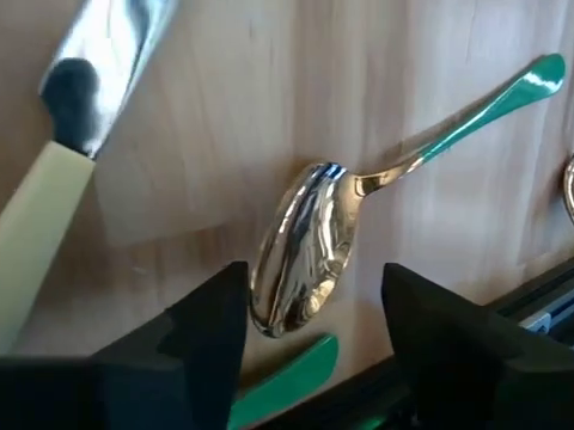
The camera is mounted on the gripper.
**Seen from the camera, which direction should I sweep my arm to get from the green handle at (x=495, y=105) over to the silver blade at (x=109, y=62): right or left?
1) right
2) left**
2

**Would pushing the green handle at (x=495, y=105) toward the silver blade at (x=109, y=62) send it rightward in this image?
1) yes
2) no**
2

